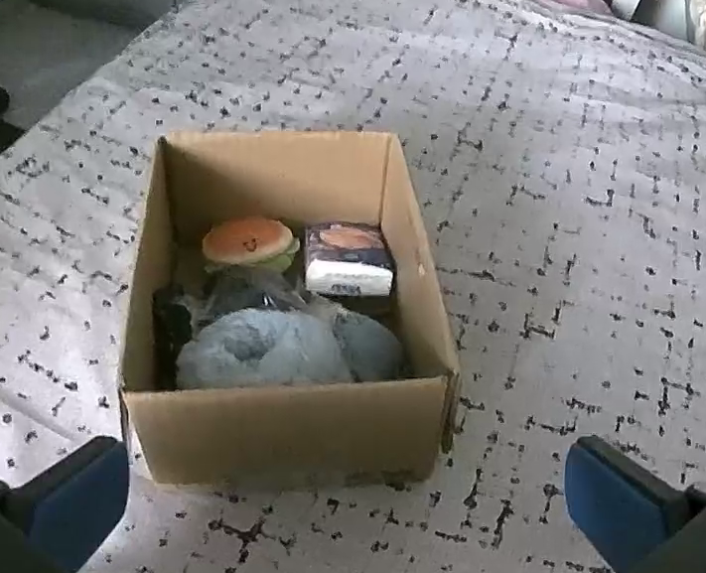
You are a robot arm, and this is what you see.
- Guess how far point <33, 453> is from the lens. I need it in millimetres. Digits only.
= 382
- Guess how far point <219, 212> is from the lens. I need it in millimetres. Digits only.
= 490
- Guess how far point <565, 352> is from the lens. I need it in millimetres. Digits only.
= 466
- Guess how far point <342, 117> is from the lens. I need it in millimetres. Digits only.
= 645
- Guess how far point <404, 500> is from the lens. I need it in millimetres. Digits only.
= 392
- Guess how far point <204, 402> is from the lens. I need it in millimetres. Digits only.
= 315
